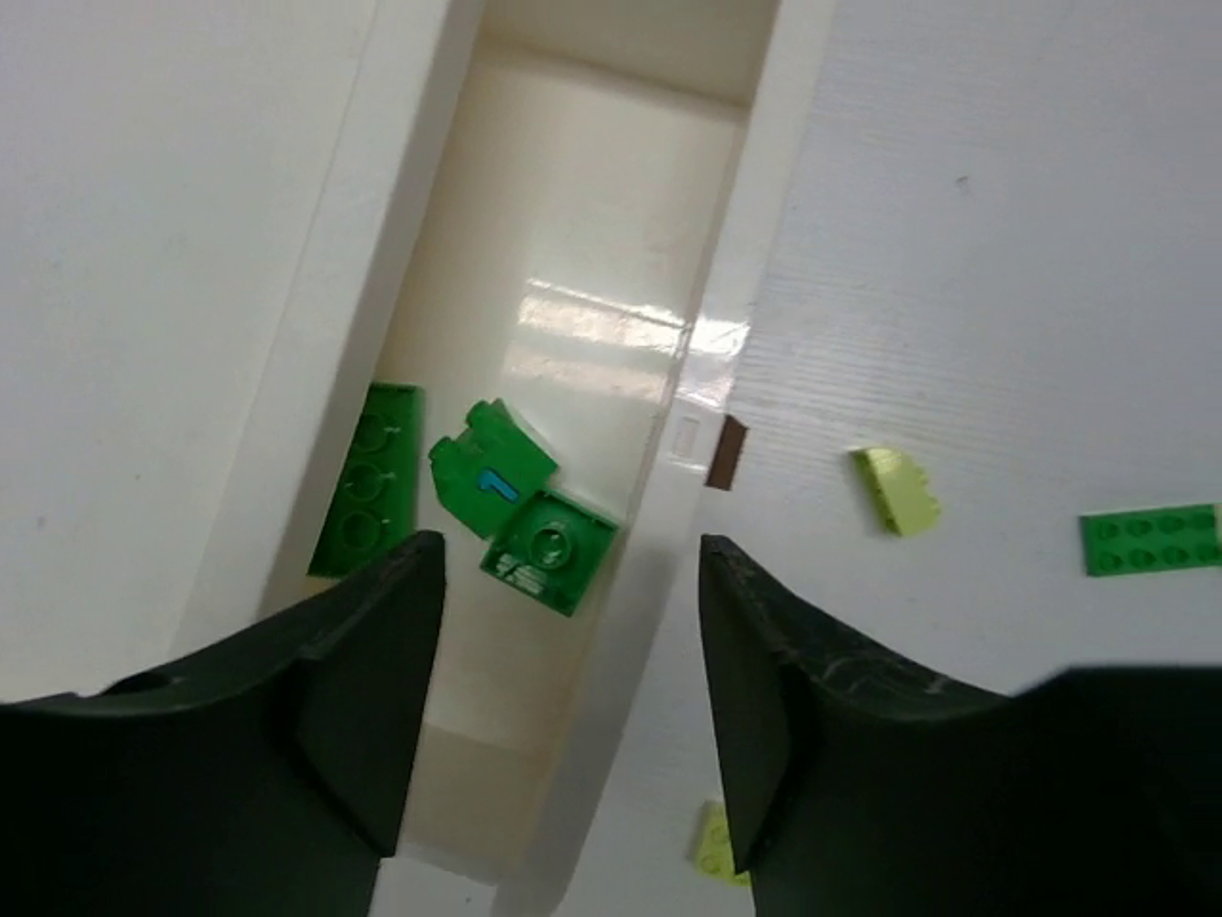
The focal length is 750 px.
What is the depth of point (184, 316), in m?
0.177
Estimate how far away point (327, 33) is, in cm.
17.5
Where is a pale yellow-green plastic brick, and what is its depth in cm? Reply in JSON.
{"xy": [898, 482], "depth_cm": 36.7}
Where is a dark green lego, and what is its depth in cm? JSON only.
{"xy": [1177, 535], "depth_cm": 37.9}
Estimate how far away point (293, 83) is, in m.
0.176
